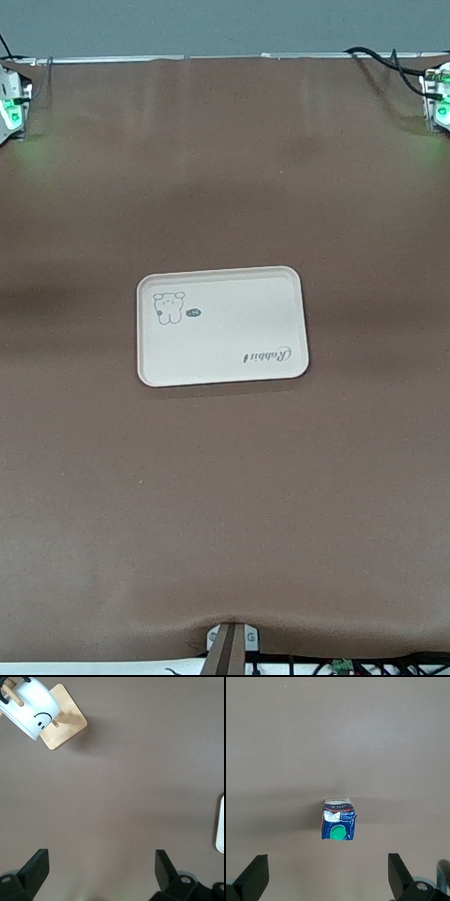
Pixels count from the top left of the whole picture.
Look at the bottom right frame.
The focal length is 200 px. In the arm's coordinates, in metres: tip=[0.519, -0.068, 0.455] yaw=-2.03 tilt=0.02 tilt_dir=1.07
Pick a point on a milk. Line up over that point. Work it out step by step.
Milk: pixel (338, 825)
Going straight down, the gripper lands at: (339, 785)
Offset right in the picture ≈ 0.002 m
Offset up in the picture ≈ -0.059 m
Picture right, in the arm's axes = (cos(yaw), sin(yaw)) = (cos(-2.03), sin(-2.03)) = (-0.443, -0.896)
Picture up, in the arm's axes = (-sin(yaw), cos(yaw)) = (0.896, -0.443)
Move = offset right × picture right + offset up × picture up = 0.002 × (-0.443, -0.896) + (-0.059) × (0.896, -0.443) = (-0.054, 0.024) m
Goal = tip + move = (0.519, -0.068) + (-0.054, 0.024) = (0.465, -0.044) m
Length of the move = √((-0.054)² + 0.024²) = 0.059 m
Lined up before moving (within 0.02 m)? 0.059 ≥ 0.02, so no
